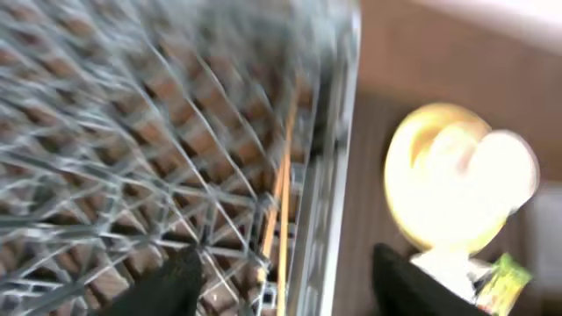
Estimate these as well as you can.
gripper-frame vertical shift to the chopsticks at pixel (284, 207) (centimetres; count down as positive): 11.6
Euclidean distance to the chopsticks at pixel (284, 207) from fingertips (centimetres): 22.1
